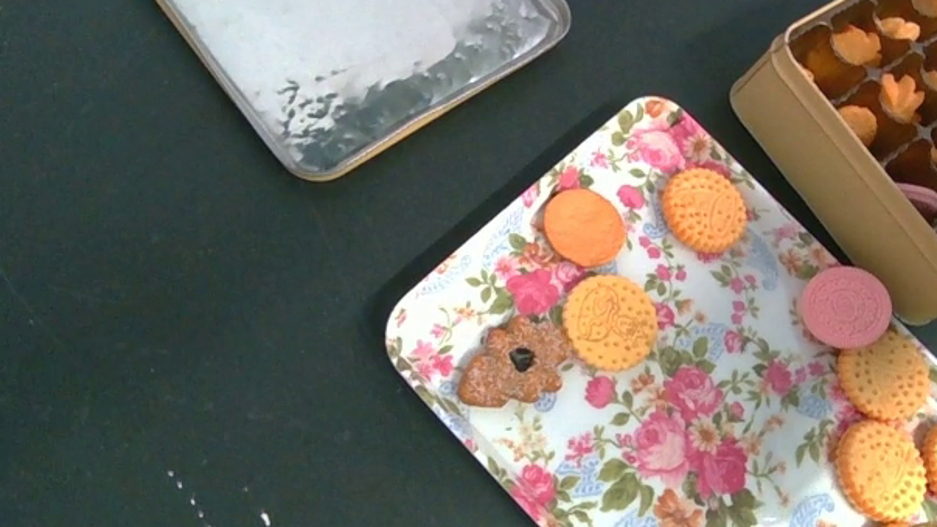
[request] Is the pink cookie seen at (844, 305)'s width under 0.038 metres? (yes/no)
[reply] no
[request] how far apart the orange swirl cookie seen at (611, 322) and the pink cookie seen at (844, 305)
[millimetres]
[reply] 133
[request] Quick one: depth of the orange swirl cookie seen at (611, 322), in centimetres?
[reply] 32.5
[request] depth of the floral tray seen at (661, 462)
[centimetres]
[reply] 31.5
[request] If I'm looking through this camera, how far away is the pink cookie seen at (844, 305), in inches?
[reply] 14.2
